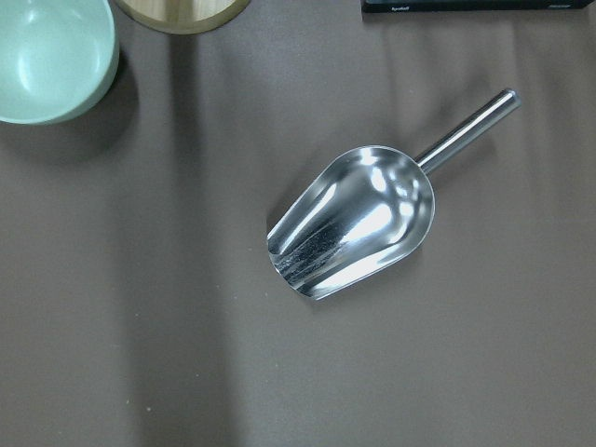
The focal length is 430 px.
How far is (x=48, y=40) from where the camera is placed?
0.38 meters

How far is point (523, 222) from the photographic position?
39.8 centimetres

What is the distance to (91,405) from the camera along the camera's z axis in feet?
1.25

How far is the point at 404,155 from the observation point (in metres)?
0.34

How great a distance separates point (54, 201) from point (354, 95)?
286 mm

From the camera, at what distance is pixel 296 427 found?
38.7 centimetres

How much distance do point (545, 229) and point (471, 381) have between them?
0.16 metres

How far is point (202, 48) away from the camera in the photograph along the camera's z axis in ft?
1.28

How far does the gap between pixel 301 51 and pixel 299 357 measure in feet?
0.91

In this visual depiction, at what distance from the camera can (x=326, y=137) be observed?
0.39m

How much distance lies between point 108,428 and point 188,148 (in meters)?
0.26

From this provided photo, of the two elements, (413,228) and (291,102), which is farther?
(291,102)

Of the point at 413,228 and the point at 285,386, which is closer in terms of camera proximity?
the point at 413,228

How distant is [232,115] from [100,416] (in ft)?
0.96

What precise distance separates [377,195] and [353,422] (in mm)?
206

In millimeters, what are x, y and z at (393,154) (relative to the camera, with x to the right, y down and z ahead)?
(76, -55, 348)

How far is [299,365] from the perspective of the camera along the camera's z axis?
388 millimetres

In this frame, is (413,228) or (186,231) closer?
(413,228)

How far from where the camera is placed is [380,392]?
39.0 centimetres

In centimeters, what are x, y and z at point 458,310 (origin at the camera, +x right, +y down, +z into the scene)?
(14.6, 8.1, 39.4)

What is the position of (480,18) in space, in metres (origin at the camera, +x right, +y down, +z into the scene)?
(0.169, -0.190, 0.400)
